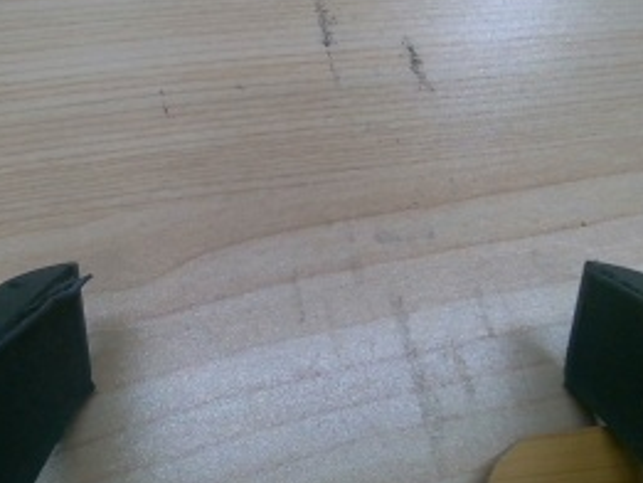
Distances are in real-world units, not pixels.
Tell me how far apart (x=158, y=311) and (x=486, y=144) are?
83 mm

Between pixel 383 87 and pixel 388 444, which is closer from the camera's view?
pixel 388 444

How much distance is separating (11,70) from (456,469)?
137 millimetres

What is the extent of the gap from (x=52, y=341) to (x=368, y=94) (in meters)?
0.093

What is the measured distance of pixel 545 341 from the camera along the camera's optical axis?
0.347ft

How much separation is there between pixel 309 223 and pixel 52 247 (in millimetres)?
54

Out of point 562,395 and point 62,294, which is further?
point 562,395

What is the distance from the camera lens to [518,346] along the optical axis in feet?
0.344

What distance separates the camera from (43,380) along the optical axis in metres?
0.070

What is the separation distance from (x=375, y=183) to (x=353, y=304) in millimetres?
30

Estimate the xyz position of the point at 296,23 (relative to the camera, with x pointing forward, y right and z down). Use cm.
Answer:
(14.4, -0.7, -5.8)

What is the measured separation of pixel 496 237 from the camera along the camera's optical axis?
11.6cm

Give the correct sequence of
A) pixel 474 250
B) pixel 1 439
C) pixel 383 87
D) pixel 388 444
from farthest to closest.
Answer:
pixel 383 87, pixel 474 250, pixel 388 444, pixel 1 439

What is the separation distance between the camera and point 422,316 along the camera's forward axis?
10.6 cm

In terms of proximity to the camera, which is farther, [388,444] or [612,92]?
[612,92]

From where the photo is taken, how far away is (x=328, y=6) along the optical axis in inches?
5.84

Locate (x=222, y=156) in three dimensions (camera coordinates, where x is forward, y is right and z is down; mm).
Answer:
(122, -23, -19)

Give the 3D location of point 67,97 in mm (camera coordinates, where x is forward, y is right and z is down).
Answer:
(127, -62, -35)

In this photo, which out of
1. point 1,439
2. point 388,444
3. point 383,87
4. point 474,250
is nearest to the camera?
point 1,439

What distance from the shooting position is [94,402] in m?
0.093

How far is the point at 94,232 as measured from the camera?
110mm

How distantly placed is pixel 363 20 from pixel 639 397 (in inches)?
4.39

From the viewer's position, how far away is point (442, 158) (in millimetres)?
126
